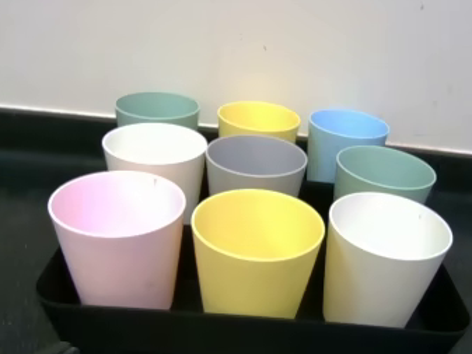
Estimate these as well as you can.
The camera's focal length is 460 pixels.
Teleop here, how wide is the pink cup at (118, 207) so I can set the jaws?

6.4 centimeters.

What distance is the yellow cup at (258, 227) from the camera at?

28.7 centimeters.

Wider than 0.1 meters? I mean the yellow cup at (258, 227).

No.

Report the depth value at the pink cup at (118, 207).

28.4 centimeters.

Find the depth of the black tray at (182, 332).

26.2 centimeters.

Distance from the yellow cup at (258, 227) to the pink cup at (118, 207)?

8.9 centimeters.

